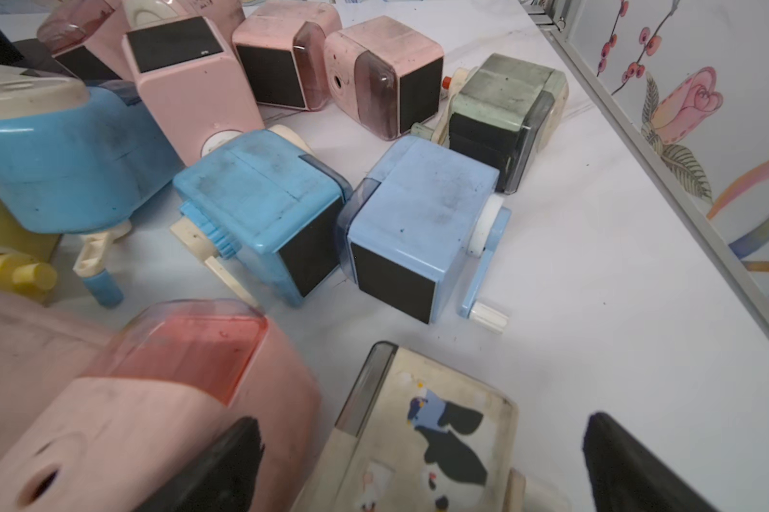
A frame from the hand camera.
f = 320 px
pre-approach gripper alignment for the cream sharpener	left: 0.0 in; down: 0.6 in
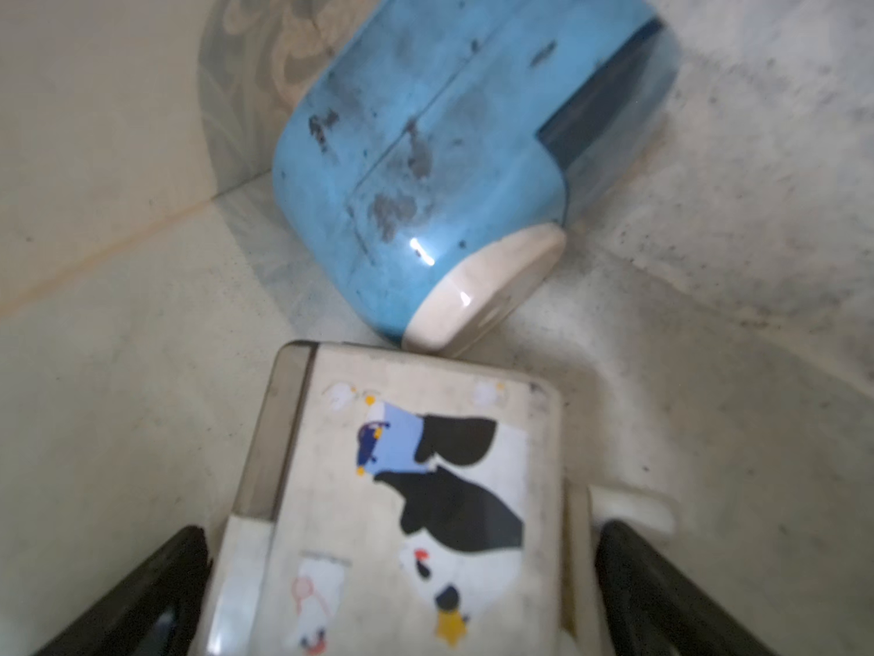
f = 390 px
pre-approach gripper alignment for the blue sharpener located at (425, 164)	right: 0.2 in; up: 3.2 in
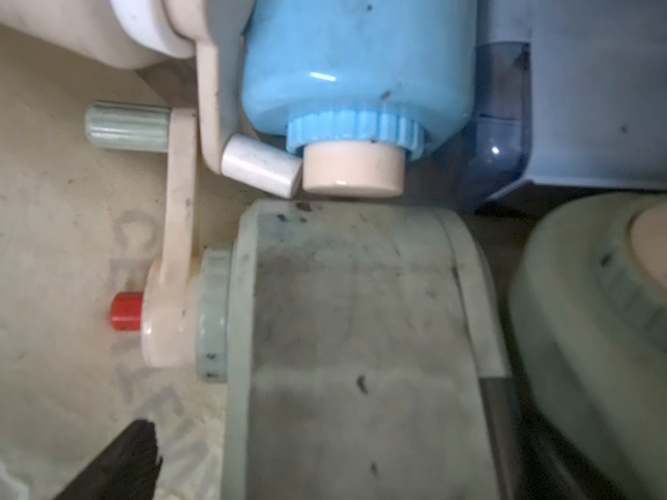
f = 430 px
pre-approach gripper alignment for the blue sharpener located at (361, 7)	right: 0.2 in; up: 3.3 in
